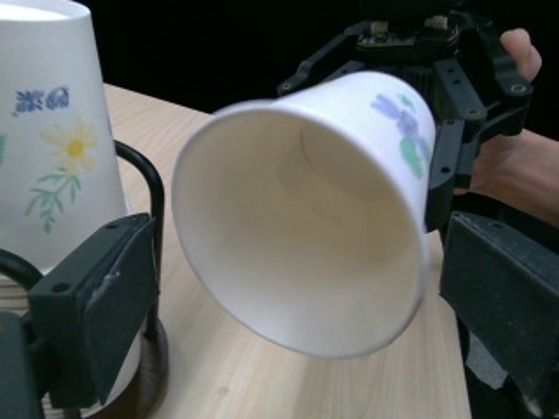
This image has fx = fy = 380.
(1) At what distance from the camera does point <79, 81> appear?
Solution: Approximately 0.112 metres.
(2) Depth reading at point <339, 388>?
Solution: 0.241 metres or so.
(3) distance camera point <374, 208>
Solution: 0.145 metres or so.
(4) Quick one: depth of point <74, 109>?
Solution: Approximately 0.112 metres.
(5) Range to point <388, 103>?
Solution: 0.108 metres from the camera.
